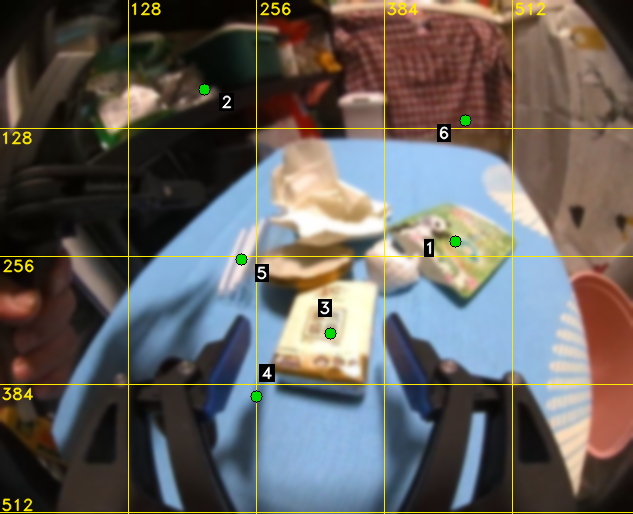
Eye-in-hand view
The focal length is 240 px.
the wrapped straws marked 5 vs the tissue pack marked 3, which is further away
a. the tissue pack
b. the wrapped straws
b
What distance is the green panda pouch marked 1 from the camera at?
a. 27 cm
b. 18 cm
b
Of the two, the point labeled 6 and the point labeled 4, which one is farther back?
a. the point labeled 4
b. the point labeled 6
b
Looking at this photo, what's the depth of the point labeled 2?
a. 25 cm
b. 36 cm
b
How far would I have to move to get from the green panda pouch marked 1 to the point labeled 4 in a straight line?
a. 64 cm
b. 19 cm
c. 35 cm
b
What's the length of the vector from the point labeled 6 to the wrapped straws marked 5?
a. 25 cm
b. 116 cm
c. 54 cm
b
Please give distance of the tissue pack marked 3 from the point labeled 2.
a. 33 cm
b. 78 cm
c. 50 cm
c
